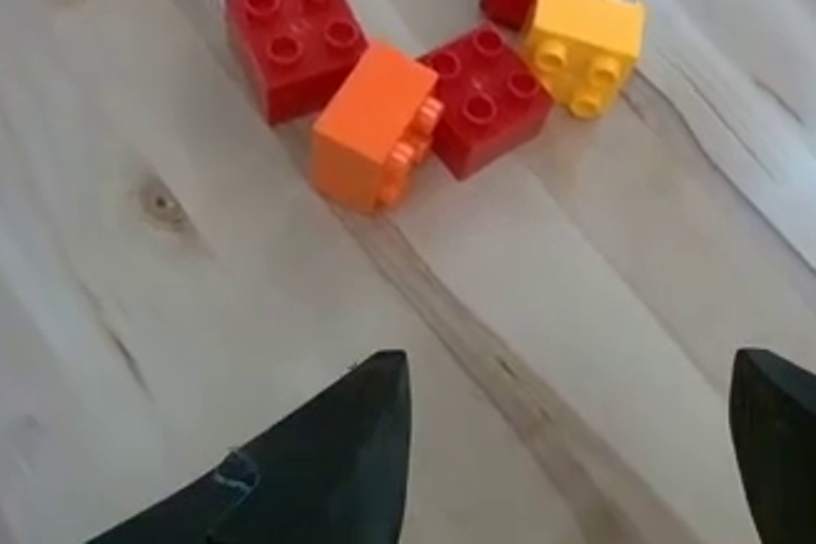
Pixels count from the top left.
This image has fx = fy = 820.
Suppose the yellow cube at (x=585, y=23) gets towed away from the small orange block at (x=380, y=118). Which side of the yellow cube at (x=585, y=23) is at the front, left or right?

right

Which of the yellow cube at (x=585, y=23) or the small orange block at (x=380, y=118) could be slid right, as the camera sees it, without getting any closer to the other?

the yellow cube

